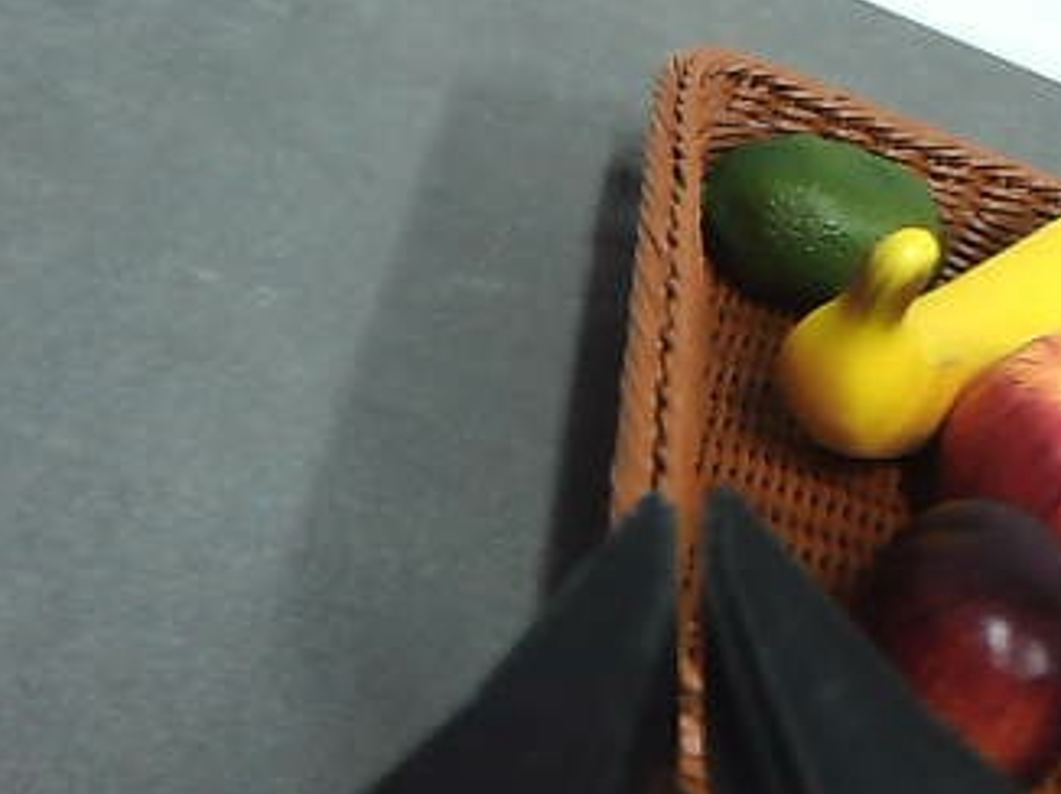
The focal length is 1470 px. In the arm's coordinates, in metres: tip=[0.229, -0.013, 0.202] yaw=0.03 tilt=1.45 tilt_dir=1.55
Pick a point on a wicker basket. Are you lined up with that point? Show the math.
Wicker basket: at (655, 372)
Spot straight below the gripper: below the picture
Offset right in the picture: about 0.036 m
Offset up in the picture: about 0.185 m
Picture right, in the arm's axes = (cos(yaw), sin(yaw)) = (cos(0.03), sin(0.03)) = (1.000, 0.030)
Picture up, in the arm's axes = (-sin(yaw), cos(yaw)) = (-0.030, 1.000)
Move = offset right * picture right + offset up * picture up = 0.036 * (1.000, 0.030) + 0.185 * (-0.030, 1.000) = (0.030, 0.186) m
New position = tip + move = (0.229, -0.013) + (0.030, 0.186) = (0.259, 0.173) m
Length of the move = sqrt(0.030^2 + 0.186^2) = 0.188 m
Lined up (within 0.02 m)? 0.188 >= 0.02, so no
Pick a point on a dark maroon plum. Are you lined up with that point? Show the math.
Dark maroon plum: at (991, 629)
Spot straight below the gripper: below the picture
Offset right in the picture: about 0.114 m
Offset up in the picture: about 0.139 m
Picture right, in the arm's axes = (cos(yaw), sin(yaw)) = (cos(0.03), sin(0.03)) = (1.000, 0.030)
Picture up, in the arm's axes = (-sin(yaw), cos(yaw)) = (-0.030, 1.000)
Move = offset right * picture right + offset up * picture up = 0.114 * (1.000, 0.030) + 0.139 * (-0.030, 1.000) = (0.110, 0.142) m
New position = tip + move = (0.229, -0.013) + (0.110, 0.142) = (0.339, 0.129) m
Length of the move = sqrt(0.110^2 + 0.142^2) = 0.180 m
Lined up (within 0.02 m)? 0.180 >= 0.02, so no
